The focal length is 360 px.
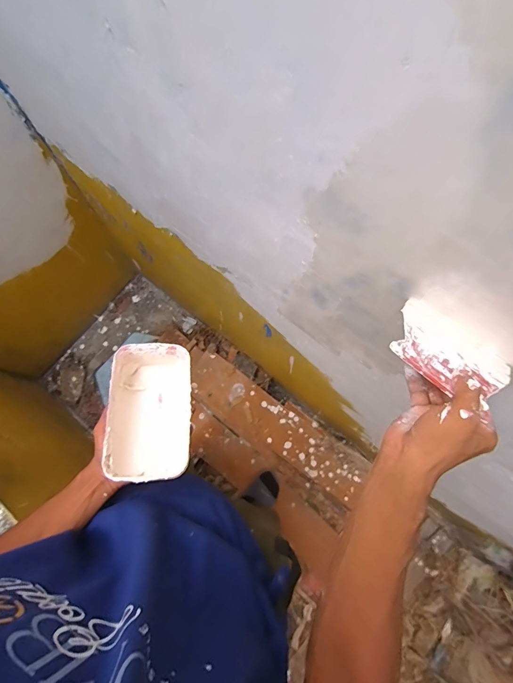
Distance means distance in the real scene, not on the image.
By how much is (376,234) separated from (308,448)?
3.887ft

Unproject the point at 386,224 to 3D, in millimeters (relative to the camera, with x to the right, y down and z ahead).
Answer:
(125, -112, 344)

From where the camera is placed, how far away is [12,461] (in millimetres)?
843

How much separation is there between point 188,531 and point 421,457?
300 millimetres

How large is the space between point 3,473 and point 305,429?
39.17 inches

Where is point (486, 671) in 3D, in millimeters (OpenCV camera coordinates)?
(814, 1168, 1283)

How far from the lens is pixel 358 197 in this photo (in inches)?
13.41

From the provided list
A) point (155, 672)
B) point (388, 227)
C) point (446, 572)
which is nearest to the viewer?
point (155, 672)

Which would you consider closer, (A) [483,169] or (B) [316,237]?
(A) [483,169]

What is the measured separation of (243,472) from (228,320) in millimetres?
644

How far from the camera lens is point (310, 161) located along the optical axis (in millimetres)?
345

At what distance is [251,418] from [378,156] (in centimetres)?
120.1

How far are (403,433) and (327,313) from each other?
0.293 metres

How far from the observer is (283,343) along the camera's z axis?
3.584 ft

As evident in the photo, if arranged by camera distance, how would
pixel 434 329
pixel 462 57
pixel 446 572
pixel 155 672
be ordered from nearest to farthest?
pixel 462 57 < pixel 155 672 < pixel 434 329 < pixel 446 572

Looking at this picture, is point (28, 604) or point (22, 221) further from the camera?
point (22, 221)

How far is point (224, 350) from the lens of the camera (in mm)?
1448

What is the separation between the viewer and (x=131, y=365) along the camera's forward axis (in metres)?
0.555

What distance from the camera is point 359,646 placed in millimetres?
307

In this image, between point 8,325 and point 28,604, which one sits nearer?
point 28,604

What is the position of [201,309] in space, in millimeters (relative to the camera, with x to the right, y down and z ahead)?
(-209, -120, 1343)

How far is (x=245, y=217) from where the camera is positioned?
1.707ft

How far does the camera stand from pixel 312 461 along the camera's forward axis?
1.406 m
